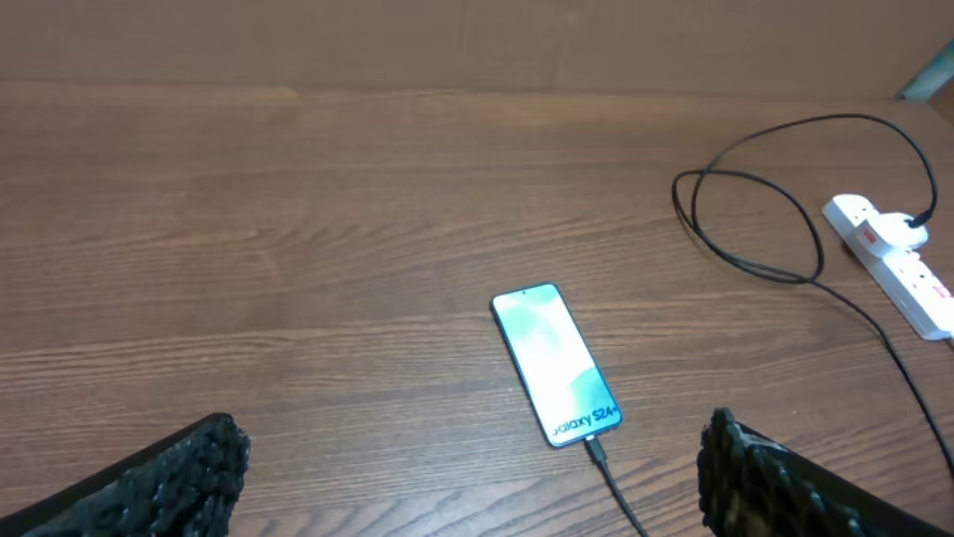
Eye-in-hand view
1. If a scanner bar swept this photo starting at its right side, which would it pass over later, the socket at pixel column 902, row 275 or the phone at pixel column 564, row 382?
the phone
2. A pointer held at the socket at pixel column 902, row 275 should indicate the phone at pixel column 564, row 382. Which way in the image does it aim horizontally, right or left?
left
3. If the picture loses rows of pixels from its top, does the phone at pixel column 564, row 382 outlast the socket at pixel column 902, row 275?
yes
